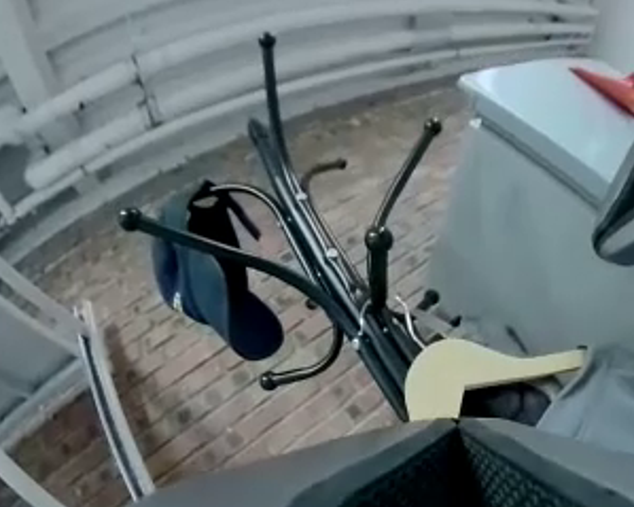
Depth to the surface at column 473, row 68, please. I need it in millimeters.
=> Approximately 1745 mm.
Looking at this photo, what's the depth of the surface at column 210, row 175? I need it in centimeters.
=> Approximately 129.4 cm.
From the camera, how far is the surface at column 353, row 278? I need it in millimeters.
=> Approximately 347 mm.
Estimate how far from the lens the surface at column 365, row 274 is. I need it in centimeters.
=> Approximately 93.6 cm.
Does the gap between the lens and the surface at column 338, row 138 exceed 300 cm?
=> No.
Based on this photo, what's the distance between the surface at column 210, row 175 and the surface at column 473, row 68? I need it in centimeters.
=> Approximately 169.3 cm.
